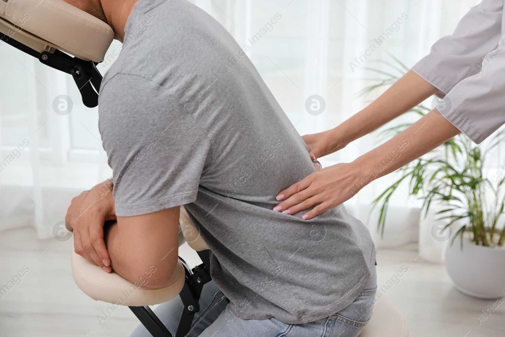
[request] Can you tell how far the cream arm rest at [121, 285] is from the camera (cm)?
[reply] About 110.1 centimetres.
